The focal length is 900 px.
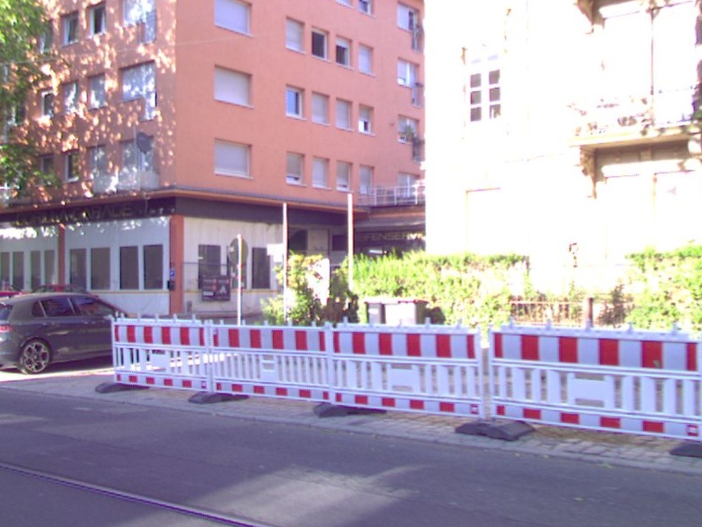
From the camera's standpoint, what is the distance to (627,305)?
18885 millimetres

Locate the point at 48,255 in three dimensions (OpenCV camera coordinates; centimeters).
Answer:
(-1493, -41, 4354)

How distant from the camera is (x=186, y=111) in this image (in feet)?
109

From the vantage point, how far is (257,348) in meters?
11.8

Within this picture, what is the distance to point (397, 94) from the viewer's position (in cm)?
4549

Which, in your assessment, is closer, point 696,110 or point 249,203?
point 696,110

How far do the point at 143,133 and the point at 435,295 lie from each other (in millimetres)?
16375

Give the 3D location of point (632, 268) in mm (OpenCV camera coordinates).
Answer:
(5685, 109, 18678)

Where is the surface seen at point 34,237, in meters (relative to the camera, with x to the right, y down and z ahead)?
(-13.89, -1.12, 38.77)

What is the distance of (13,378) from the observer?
15.8 meters

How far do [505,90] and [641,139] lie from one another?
26.6 ft

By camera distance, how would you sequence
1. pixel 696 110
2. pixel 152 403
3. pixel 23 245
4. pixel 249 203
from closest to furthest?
pixel 152 403
pixel 696 110
pixel 249 203
pixel 23 245

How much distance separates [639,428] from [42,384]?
9973mm

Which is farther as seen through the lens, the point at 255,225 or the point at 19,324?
the point at 255,225

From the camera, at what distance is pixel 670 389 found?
41.7 feet

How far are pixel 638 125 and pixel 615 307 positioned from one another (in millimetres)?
5198

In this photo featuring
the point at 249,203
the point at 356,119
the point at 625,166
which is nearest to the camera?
the point at 625,166

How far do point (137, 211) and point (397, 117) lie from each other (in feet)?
55.0

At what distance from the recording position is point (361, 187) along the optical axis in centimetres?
4299

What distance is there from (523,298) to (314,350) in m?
10.2

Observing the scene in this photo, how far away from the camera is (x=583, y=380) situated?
13.8 metres

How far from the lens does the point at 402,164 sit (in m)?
45.8
